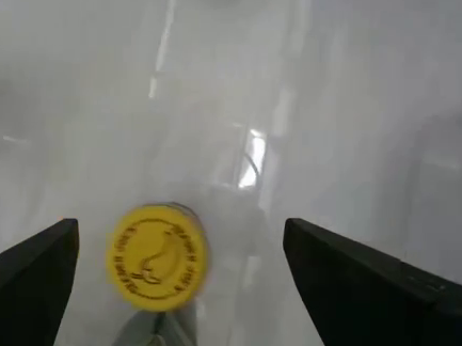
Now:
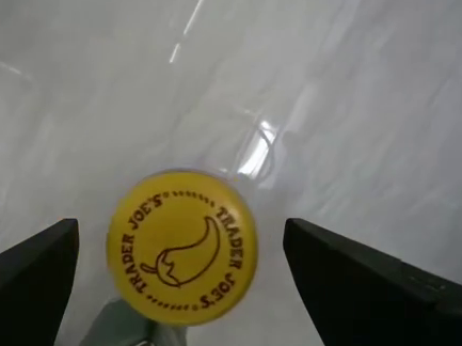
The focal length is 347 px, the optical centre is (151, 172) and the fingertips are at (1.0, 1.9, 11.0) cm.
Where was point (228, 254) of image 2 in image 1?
[185, 253]
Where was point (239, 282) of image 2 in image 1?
[197, 270]
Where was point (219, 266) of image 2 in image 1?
[181, 262]
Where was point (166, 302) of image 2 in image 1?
[152, 295]
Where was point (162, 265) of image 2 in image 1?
[145, 271]
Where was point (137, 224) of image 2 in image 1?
[122, 248]
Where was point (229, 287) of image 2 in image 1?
[191, 275]
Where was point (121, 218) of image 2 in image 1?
[110, 246]
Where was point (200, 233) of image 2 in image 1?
[164, 243]
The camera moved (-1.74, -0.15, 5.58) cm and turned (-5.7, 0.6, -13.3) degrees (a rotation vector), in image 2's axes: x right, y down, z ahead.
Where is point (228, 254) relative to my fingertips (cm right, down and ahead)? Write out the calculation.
In image 1: (185, 253)
Lens distortion: small
Corrected for the turn = (185, 253) rotated by (5.7, -0.6, 13.3) degrees = (166, 223)
Parallax in x = 166 - 228 = -62 px
Pixels from centre = 166 - 151 = 15 px
Depth = (focal length · move right - pixels from centre · move ahead) / parallax = (347 · (-1.74) - 15 · 5.58) / (-62) = (-603.78 - 83.7) / (-62) = -687.48 / (-62) = 11.1 cm
Right of the camera = (x - centre x) · depth / focal length = (228 - 151) · 11.1 / 347 = 2.5 cm
Down from the camera = (y - centre y) · depth / focal length = (254 - 172) · 11.1 / 347 = 2.6 cm
Offset = (right, down, depth) - fingertips = (2.5, 2.6, 11.1) - (1.0, 1.9, 11.0) = (1.5, 0.7, 0.1) cm
Between the fingers? yes
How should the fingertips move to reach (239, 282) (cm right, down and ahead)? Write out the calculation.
In image 1: (197, 270)
Lens distortion: small
Corrected for the turn = (197, 270) rotated by (5.7, -0.6, 13.3) degrees = (173, 241)
Parallax in x = 173 - 239 = -66 px
Pixels from centre = 173 - 151 = 22 px
Depth = (focal length · move right - pixels from centre · move ahead) / parallax = (347 · (-1.74) - 22 · 5.58) / (-66) = (-603.78 - 122.76) / (-66) = -726.54 / (-66) = 11.0 cm
Right of the camera = (x - centre x) · depth / focal length = (239 - 151) · 11.0 / 347 = 2.8 cm
Down from the camera = (y - centre y) · depth / focal length = (282 - 172) · 11.0 / 347 = 3.5 cm
Offset = (right, down, depth) - fingertips = (2.8, 3.5, 11.0) - (1.0, 1.9, 11.0) = (1.8, 1.6, 0.0) cm
Between the fingers? maybe
